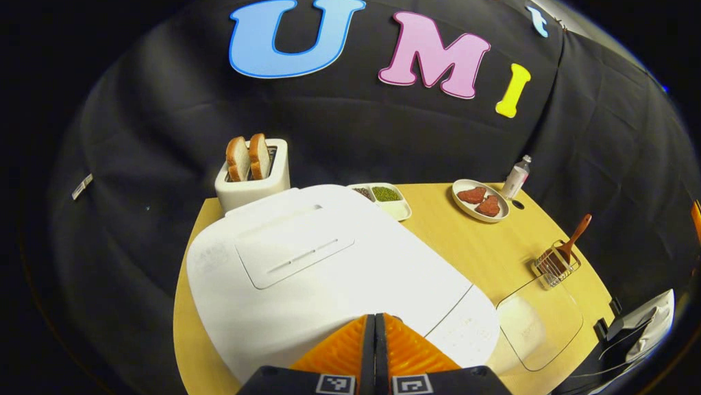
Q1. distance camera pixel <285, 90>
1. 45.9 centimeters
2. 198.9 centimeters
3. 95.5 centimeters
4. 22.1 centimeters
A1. 1

